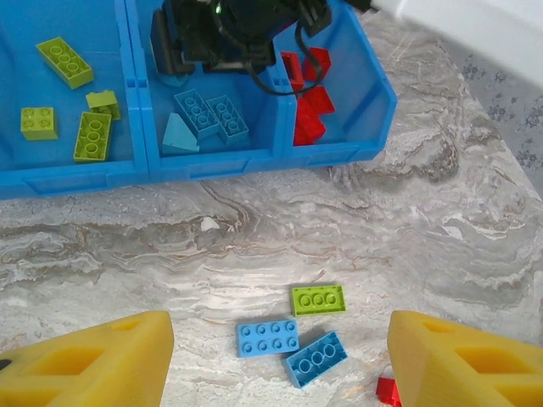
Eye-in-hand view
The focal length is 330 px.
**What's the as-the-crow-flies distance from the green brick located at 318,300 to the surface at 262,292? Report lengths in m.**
0.067 m.

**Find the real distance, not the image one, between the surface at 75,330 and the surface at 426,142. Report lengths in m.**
0.562 m.

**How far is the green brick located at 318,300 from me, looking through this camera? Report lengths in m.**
0.390 m.

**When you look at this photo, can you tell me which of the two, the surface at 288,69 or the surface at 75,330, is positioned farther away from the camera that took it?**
The surface at 288,69.

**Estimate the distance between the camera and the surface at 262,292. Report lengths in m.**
0.383 m.

